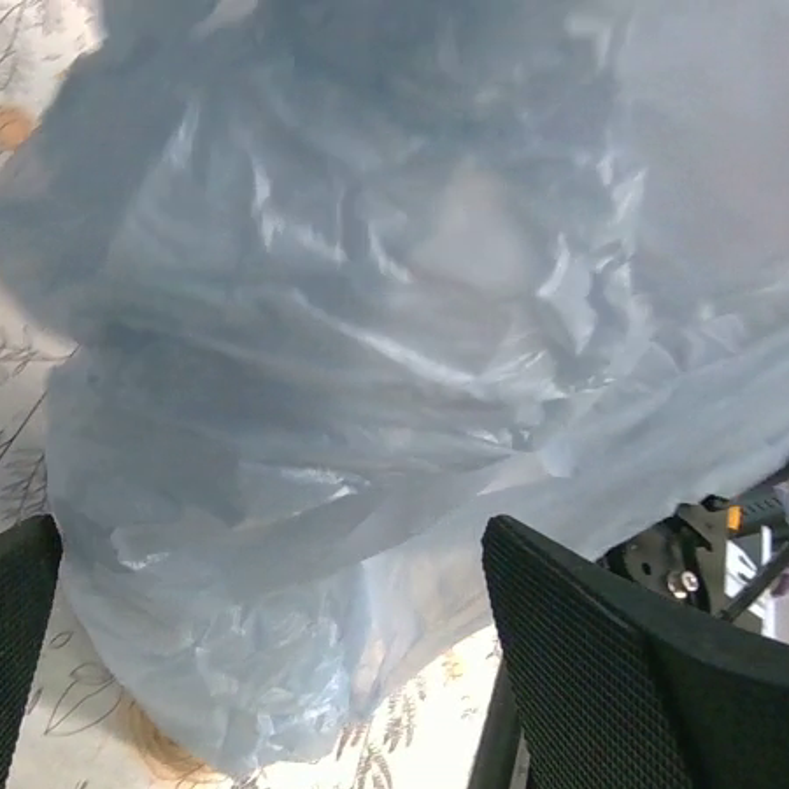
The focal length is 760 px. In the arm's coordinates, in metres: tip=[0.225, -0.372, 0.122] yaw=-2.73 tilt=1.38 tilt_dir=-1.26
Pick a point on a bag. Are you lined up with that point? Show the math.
Bag: pixel (474, 258)
Spot straight below the gripper: (273, 524)
Offset right in the picture ≈ 0.004 m
Offset up in the picture ≈ 0.023 m
Picture right, in the arm's axes = (cos(yaw), sin(yaw)) = (cos(-2.73), sin(-2.73)) = (-0.916, -0.400)
Picture up, in the arm's axes = (-sin(yaw), cos(yaw)) = (0.400, -0.916)
Move = offset right · picture right + offset up · picture up = 0.004 · (-0.916, -0.400) + 0.023 · (0.400, -0.916) = (0.006, -0.023) m
New position = tip + move = (0.225, -0.372) + (0.006, -0.023) = (0.231, -0.395) m
Length of the move = √(0.006² + (-0.023)²) = 0.024 m
Lined up (within 0.02 m)? 0.024 ≥ 0.02, so no
